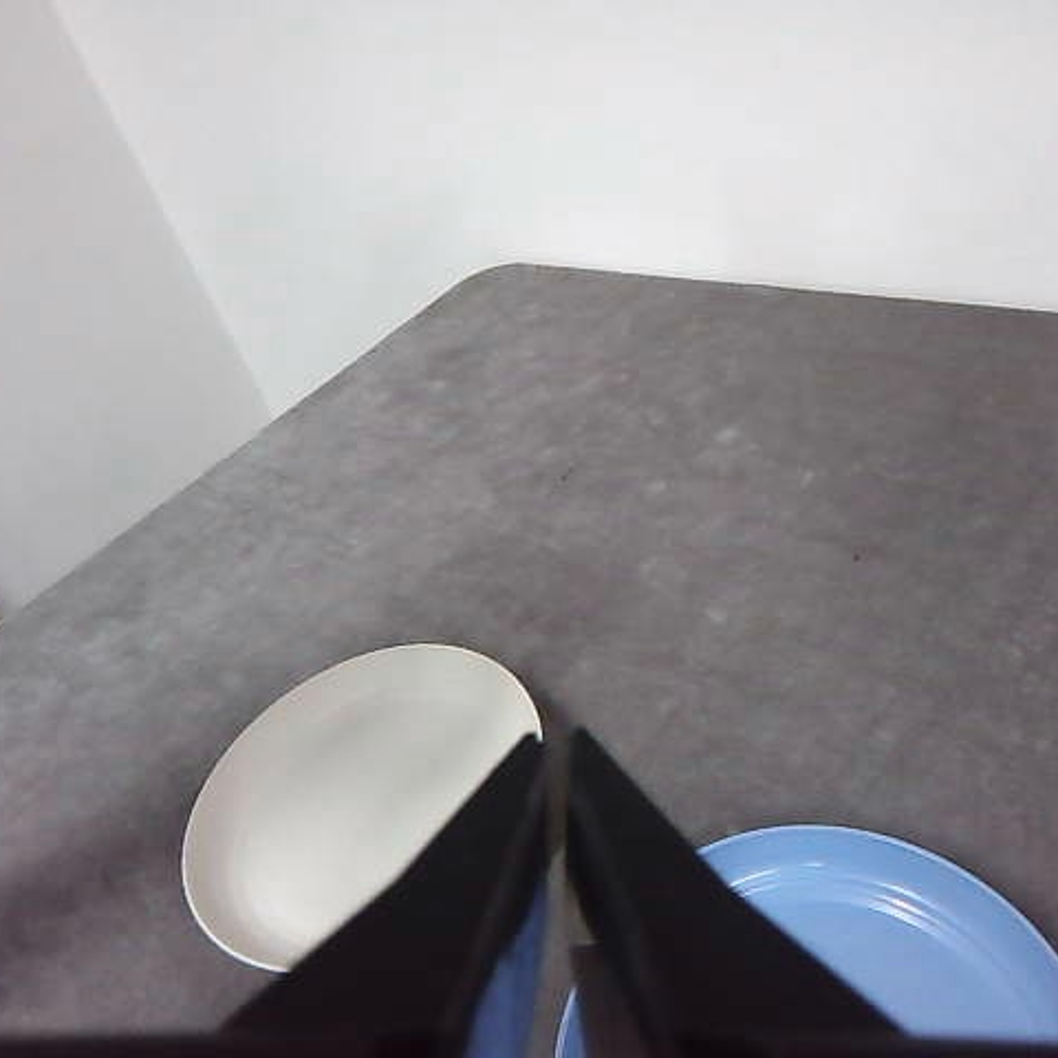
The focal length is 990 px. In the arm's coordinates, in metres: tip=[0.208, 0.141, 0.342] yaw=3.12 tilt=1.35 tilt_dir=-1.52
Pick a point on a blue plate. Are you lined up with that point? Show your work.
Blue plate: pixel (865, 951)
Where the gripper would land if lowered straight down: below the image
Error right in the image ≈ 0.041 m
Error up in the image ≈ 0.153 m
Image right, in the arm's axes = (cos(yaw), sin(yaw)) = (cos(3.12), sin(3.12)) = (-1.000, 0.022)
Image up, in the arm's axes = (-sin(yaw), cos(yaw)) = (-0.022, -1.000)
Move = error right · image right + error up · image up = 0.041 · (-1.000, 0.022) + 0.153 · (-0.022, -1.000) = (-0.044, -0.152) m
Target = tip + move = (0.208, 0.141) + (-0.044, -0.152) = (0.164, -0.011) m
Length of the move = √((-0.044)² + (-0.152)²) = 0.158 m
Lined up (within 0.02 m)? 0.158 ≥ 0.02, so no
